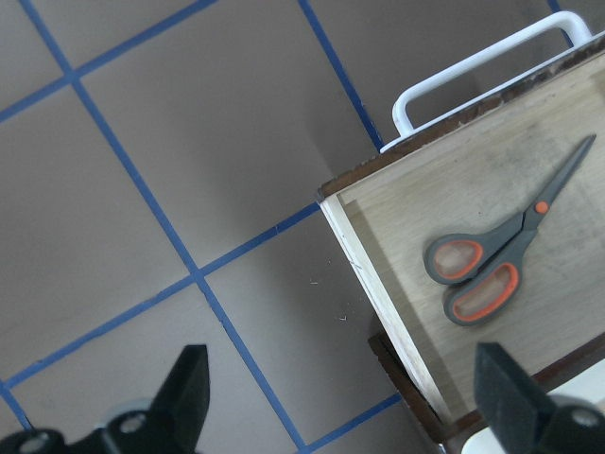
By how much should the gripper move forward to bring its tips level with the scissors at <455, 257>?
The scissors at <455, 257> is 196 millimeters ahead.

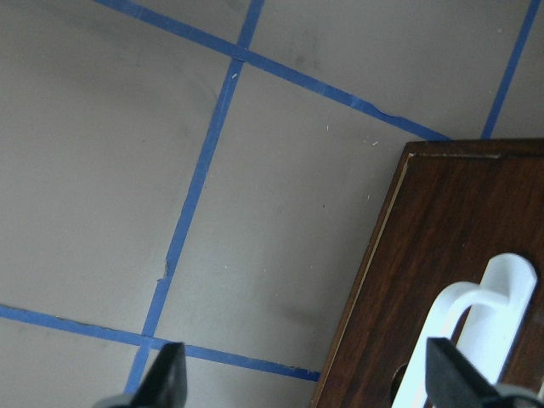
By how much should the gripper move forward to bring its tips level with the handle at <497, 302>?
The handle at <497, 302> is 35 millimeters ahead.

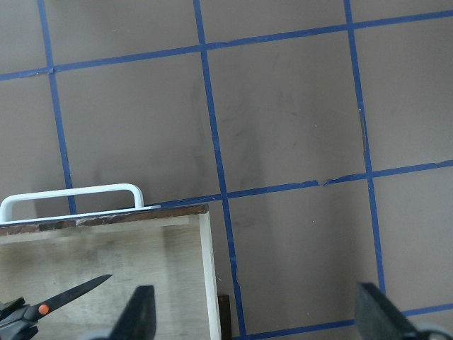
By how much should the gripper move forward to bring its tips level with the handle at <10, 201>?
The handle at <10, 201> is 230 millimeters ahead.

